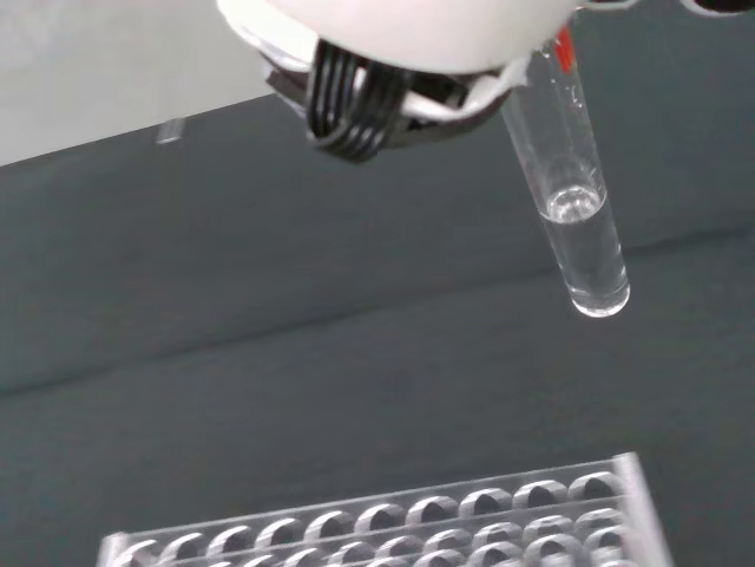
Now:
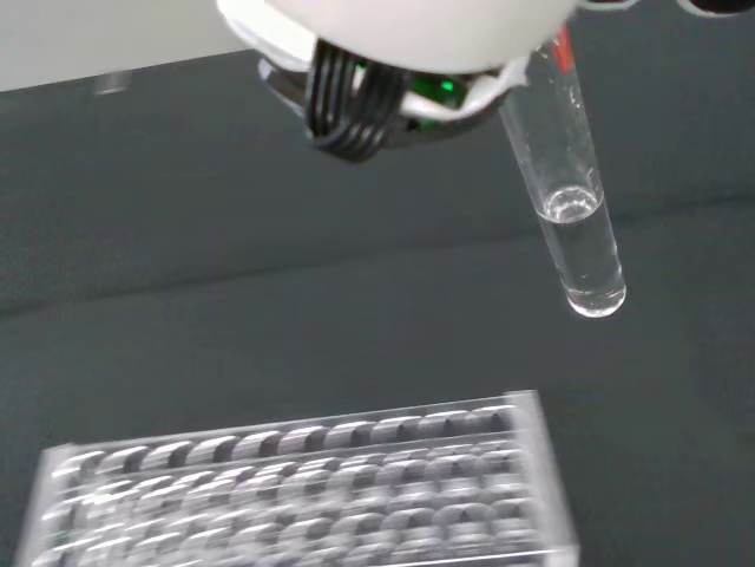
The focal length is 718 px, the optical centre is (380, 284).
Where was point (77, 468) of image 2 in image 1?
[130, 558]
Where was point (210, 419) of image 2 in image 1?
[272, 492]
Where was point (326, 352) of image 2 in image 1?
[393, 412]
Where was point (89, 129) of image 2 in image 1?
[146, 182]
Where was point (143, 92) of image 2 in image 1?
[198, 140]
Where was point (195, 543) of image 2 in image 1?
out of view
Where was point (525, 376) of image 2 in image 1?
[621, 435]
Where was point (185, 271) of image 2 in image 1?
[243, 326]
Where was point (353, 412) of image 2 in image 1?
[426, 482]
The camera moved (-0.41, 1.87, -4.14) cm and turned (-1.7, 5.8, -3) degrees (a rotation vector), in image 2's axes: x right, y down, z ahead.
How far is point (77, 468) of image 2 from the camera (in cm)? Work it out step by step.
Same point in image 1: (130, 558)
Lens distortion: small
Without the rotation = (130, 558) rotated by (1.7, -5.8, 3) degrees = (34, 529)
Shift in y = 529 − 468 = 61 px
Pixels from centre = 529 − 284 = 245 px
Depth = (focal length × move down − pixels from centre × move ahead) / shift = (718 × 1.87 − 245 × (-4.14)) / 61 = (1342.66 − (-1014.3)) / 61 = 2356.96 / 61 = 38.6 cm
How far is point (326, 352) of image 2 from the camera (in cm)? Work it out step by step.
Same point in image 1: (393, 412)
Lens distortion: small
Without the rotation = (393, 412) rotated by (1.7, -5.8, 3) degrees = (314, 389)
Shift in y = 389 − 352 = 37 px
Pixels from centre = 389 − 284 = 105 px
Depth = (focal length × move down − pixels from centre × move ahead) / shift = (718 × 1.87 − 105 × (-4.14)) / 37 = (1342.66 − (-434.7)) / 37 = 1777.36 / 37 = 48.0 cm
